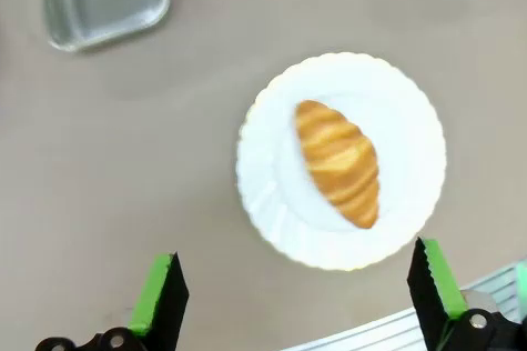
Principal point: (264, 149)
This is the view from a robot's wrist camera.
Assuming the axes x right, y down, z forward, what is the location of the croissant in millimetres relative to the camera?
[72, 5, 380]
